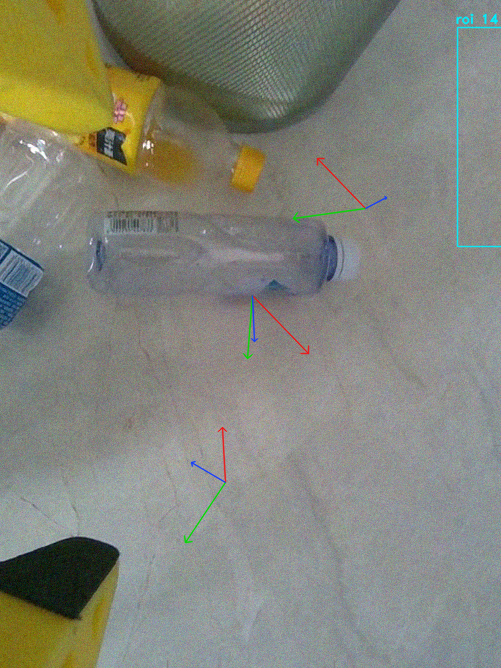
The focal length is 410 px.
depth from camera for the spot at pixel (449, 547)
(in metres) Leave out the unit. 0.327
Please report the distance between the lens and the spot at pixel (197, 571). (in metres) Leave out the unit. 0.286
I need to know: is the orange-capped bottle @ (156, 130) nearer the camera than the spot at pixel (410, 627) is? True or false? True
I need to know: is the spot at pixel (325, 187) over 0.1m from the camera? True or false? True
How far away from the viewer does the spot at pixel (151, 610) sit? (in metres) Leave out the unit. 0.277
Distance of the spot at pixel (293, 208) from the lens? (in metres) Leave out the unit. 0.328
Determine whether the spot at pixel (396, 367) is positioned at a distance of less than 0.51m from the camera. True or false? True
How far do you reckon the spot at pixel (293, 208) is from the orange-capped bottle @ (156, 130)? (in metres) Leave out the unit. 0.122
